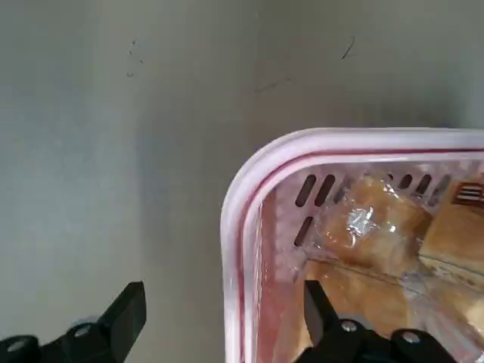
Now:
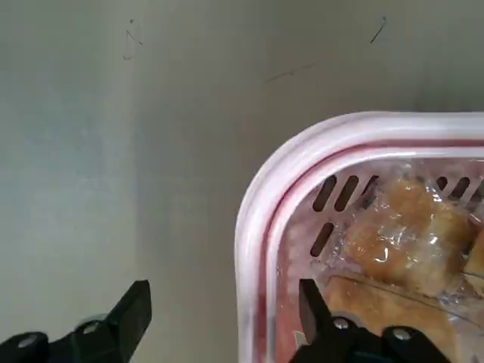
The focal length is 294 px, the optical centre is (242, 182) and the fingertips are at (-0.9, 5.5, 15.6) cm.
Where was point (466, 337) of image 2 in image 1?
[417, 307]
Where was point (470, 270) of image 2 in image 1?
[424, 253]
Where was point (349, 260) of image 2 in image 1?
[322, 247]
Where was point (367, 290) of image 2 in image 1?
[338, 271]
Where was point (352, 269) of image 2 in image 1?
[325, 254]
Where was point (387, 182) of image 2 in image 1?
[353, 180]
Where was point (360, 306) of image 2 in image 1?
[329, 285]
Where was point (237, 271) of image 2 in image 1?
[224, 257]
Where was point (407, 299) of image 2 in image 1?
[371, 278]
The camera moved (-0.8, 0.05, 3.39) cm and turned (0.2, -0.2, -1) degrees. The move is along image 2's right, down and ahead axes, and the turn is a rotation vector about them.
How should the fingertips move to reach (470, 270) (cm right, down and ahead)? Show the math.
Same point in image 1: (424, 253)
Lens distortion: small
Without the rotation = (424, 253) rotated by (-0.2, 0.2, 1) degrees = (424, 257)
Disparity in x = 424 - 470 = -46 px
Pixels from centre = 424 - 242 = 182 px
Depth = (focal length · move right - pixels from centre · move ahead) / disparity = (294 · (-0.8) - 182 · 3.39) / (-46) = (-235.2 - 616.98) / (-46) = -852.18 / (-46) = 18.5 cm
Right of the camera ≈ 14.5 cm
Down from the camera ≈ 5.6 cm
From the fingertips = (right, down, depth) - fingertips = (14.5, 5.6, 18.5) - (-0.9, 5.5, 15.6) = (15.4, 0.1, 2.9) cm
If I closed now, would that point be between the fingertips? no
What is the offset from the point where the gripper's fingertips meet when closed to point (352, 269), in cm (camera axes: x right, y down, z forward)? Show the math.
Same point in image 1: (325, 254)
Lens distortion: small
Without the rotation = (325, 254) rotated by (-0.2, 0.2, 1) degrees = (325, 257)
Disparity in x = 325 - 352 = -27 px
Pixels from centre = 325 - 242 = 83 px
Depth = (focal length · move right - pixels from centre · move ahead) / disparity = (294 · (-0.8) - 83 · 3.39) / (-27) = (-235.2 - 281.37) / (-27) = -516.57 / (-27) = 19.1 cm
Right of the camera = (x - centre x) · depth / focal length = (352 - 242) · 19.1 / 294 = 7.1 cm
Down from the camera = (y - centre y) · depth / focal length = (269 - 182) · 19.1 / 294 = 5.7 cm
From the fingertips = (right, down, depth) - fingertips = (7.1, 5.7, 19.1) - (-0.9, 5.5, 15.6) = (8.0, 0.2, 3.5) cm
If I closed now, would that point be between the fingertips? no
